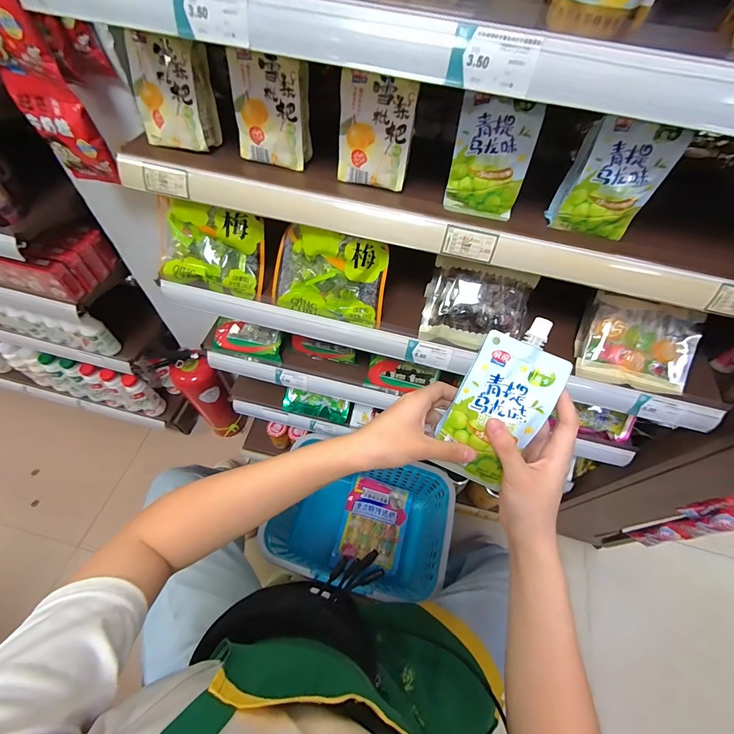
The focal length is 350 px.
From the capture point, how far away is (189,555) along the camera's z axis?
0.35m

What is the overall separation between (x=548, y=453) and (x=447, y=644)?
417 mm

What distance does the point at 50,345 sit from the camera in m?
0.96

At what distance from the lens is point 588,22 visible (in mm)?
285

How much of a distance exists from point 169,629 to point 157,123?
70.5cm

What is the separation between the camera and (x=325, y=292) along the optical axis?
53.1 cm

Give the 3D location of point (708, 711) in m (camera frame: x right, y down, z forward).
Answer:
(0.987, 0.995, 1.025)

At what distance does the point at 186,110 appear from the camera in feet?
1.41

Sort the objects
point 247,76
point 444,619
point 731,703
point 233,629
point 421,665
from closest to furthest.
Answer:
1. point 247,76
2. point 233,629
3. point 421,665
4. point 444,619
5. point 731,703

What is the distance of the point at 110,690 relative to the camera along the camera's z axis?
9.41 inches

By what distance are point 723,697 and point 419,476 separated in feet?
3.74

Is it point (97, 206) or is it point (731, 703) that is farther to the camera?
point (731, 703)

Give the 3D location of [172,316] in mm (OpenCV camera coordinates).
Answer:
(-553, -143, 1006)

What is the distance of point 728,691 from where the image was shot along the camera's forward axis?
3.351ft

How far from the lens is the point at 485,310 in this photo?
0.53 meters

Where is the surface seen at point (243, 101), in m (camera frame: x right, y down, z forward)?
(-0.145, -0.311, 0.415)

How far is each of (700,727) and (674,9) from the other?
1692mm

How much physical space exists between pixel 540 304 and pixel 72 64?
2.377 ft

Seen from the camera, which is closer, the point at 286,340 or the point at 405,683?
the point at 405,683

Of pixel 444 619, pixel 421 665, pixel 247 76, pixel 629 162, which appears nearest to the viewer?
pixel 629 162

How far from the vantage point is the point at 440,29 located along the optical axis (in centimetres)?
29.2

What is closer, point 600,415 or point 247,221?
point 247,221

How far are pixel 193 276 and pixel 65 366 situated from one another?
74.7 cm
